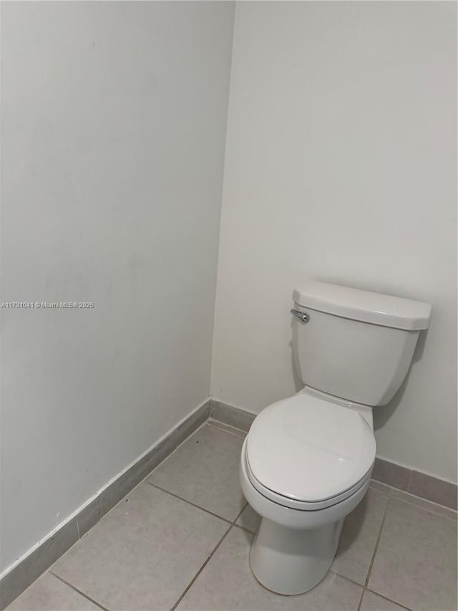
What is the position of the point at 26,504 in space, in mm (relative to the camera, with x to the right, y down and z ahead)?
(-520, 510, 1080)

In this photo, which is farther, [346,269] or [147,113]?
[346,269]

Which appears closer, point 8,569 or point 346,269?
point 8,569

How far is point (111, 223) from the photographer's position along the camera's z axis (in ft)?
3.77

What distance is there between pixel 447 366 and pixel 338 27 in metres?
1.16

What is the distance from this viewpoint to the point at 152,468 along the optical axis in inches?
61.8

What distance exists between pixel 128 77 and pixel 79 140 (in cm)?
25

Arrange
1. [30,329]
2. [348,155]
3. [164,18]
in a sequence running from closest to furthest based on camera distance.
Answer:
[30,329] → [164,18] → [348,155]

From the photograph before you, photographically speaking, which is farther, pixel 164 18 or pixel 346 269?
pixel 346 269

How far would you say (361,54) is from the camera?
1.33 meters

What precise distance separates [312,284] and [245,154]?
1.82 ft

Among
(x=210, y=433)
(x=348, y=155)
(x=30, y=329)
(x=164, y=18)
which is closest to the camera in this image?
(x=30, y=329)

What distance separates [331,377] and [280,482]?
0.48 metres

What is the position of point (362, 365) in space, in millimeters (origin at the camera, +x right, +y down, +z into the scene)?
(424, 191, 1336)

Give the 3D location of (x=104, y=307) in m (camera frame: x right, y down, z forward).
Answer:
(-0.35, 0.01, 1.19)

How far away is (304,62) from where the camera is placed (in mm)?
1417

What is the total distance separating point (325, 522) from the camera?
102cm

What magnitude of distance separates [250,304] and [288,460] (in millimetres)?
747

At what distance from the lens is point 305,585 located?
116 centimetres

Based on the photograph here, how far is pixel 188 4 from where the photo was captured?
1.26 meters

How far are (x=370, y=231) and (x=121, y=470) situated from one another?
1.16m

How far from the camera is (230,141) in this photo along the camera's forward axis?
5.24 ft

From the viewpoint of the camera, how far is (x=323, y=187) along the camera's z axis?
147 cm
